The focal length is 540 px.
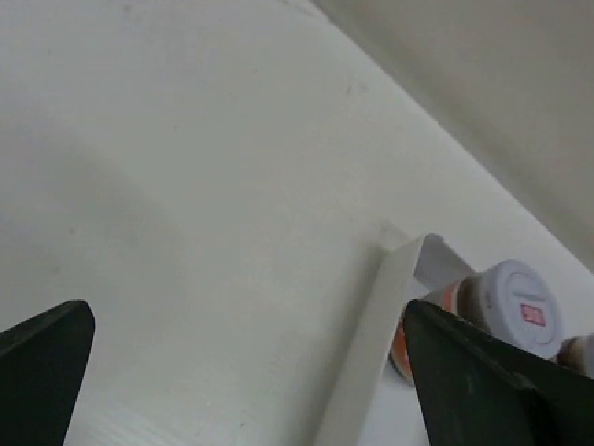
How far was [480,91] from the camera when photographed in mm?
547

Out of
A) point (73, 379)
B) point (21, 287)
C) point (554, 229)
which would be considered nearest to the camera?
point (73, 379)

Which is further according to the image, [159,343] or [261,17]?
[261,17]

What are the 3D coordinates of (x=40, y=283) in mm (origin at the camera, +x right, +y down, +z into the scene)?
(-129, 30, 259)

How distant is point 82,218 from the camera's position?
0.940ft

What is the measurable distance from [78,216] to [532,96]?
438mm

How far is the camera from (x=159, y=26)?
1.262 feet

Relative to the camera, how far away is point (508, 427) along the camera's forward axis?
8.8 cm

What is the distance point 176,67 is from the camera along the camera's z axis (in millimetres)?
376

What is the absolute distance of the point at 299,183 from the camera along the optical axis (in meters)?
0.397

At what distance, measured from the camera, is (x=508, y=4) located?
1.588ft

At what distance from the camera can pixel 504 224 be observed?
1.763 feet

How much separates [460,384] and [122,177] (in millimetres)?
252

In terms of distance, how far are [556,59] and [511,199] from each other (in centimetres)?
14.0

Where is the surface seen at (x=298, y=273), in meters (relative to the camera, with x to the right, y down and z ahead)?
(0.001, 0.034, 0.358)

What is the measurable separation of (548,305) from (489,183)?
0.246 metres

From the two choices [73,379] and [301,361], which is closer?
[73,379]

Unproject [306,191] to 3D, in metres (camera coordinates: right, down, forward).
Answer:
(0.007, -0.023, 0.397)

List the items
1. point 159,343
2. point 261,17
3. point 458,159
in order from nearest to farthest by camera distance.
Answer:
point 159,343
point 261,17
point 458,159

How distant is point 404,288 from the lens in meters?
0.348

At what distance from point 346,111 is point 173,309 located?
0.251 metres

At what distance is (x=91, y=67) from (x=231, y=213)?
12.7cm

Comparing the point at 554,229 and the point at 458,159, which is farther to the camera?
the point at 554,229
